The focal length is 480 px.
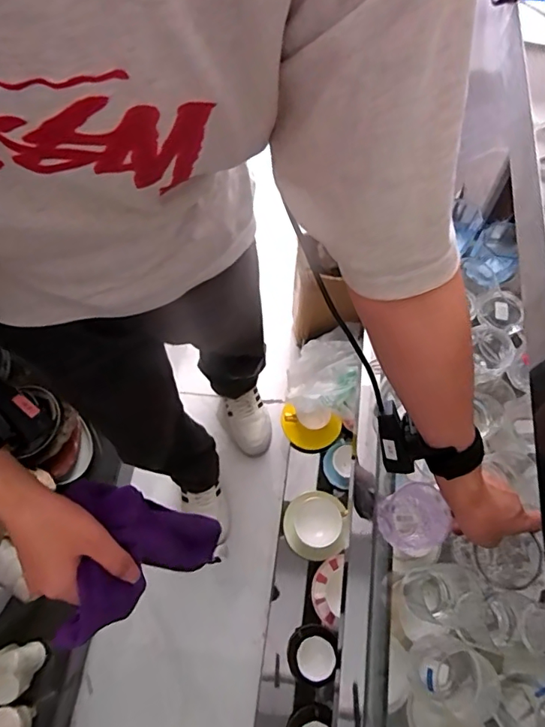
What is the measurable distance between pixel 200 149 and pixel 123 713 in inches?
45.91

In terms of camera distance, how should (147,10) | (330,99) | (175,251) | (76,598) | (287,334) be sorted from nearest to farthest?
1. (147,10)
2. (330,99)
3. (76,598)
4. (175,251)
5. (287,334)

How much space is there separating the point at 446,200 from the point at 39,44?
0.712 feet

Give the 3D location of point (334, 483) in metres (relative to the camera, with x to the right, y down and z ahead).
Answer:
(0.139, 0.269, 1.085)

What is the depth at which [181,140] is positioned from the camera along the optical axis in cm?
26.4

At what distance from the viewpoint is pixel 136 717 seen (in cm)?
102.0

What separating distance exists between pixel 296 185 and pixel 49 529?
320 mm

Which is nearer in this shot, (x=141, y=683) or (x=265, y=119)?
(x=265, y=119)

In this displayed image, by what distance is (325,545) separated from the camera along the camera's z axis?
1.007 m

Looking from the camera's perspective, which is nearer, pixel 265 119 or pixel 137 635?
pixel 265 119

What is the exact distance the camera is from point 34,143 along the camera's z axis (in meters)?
0.244

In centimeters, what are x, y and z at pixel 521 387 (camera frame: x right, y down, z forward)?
(35.4, 3.4, 68.6)

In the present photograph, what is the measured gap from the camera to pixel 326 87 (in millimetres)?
227

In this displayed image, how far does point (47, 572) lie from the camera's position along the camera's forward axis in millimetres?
381

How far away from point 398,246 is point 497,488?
0.309 meters

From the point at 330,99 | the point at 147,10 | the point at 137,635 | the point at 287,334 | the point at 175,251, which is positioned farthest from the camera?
the point at 287,334

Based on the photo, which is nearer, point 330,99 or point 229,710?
point 330,99

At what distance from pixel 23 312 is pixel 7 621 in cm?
80.9

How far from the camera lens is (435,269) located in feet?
1.057

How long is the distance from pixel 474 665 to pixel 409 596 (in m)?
0.094

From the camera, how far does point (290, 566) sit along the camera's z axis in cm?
140.1

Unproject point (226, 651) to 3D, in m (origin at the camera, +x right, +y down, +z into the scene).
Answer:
(-0.110, 0.685, 1.148)

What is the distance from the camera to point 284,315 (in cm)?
135.5
